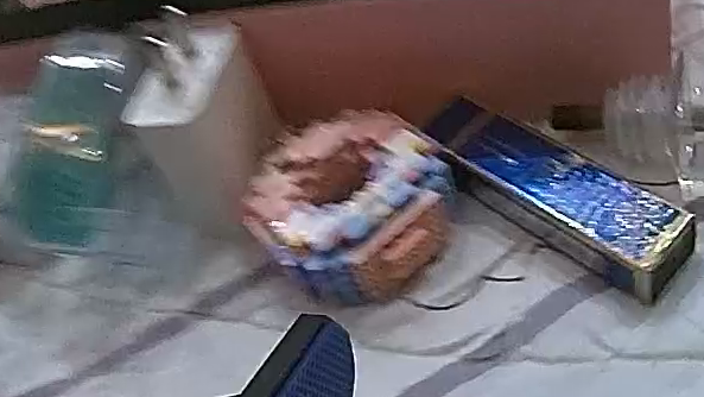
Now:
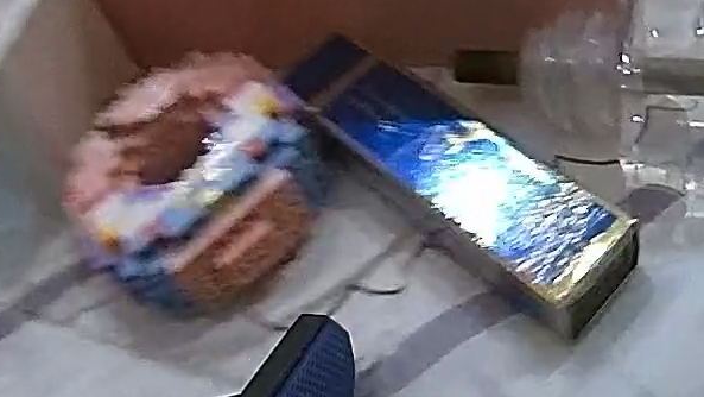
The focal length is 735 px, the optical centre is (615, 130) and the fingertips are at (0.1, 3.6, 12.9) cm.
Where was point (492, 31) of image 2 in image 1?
[578, 91]
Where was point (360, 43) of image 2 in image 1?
[477, 101]
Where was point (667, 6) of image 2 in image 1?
out of view
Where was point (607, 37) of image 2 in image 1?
[665, 93]
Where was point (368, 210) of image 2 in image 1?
[490, 224]
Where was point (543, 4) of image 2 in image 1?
[616, 70]
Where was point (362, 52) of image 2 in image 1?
[480, 108]
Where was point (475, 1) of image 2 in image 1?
[563, 70]
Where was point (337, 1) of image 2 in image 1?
[456, 71]
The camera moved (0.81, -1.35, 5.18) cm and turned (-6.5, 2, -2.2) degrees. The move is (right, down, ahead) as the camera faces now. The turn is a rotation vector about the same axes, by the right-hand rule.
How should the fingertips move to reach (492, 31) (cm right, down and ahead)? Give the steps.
In image 1: (578, 91)
Lens distortion: small
Corrected for the turn = (578, 91) rotated by (6.5, -2, 2.2) degrees = (555, 4)
Shift in x = 555 - 492 = 63 px
Pixels from centre = 555 - 615 = -60 px
Depth = (focal length * move right - pixels from centre * move ahead) / shift = (735 * 0.81 - (-60) * 5.18) / 63 = (595.35 - (-310.8)) / 63 = 906.15 / 63 = 14.4 cm
Right of the camera = (x - centre x) * depth / focal length = (492 - 615) * 14.4 / 735 = -2.4 cm
Down from the camera = (y - centre y) * depth / focal length = (31 - 130) * 14.4 / 735 = -1.9 cm
Offset = (right, down, depth) - fingertips = (-2.4, -1.9, 14.4) - (0.1, 3.6, 12.9) = (-2.5, -5.5, 1.5) cm
If I closed now, would that point be between the fingertips? no
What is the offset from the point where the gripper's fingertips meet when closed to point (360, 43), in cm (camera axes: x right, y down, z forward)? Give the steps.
In image 1: (477, 101)
Lens distortion: too large to triangulate
Estimated depth: about 14.7 cm
Right of the camera: about -5.4 cm
Down from the camera: about -1.8 cm
Offset = (right, down, depth) - fingertips = (-5.4, -1.8, 14.7) - (0.1, 3.6, 12.9) = (-5.5, -5.4, 1.8) cm
If I closed now, would that point be between the fingertips? no
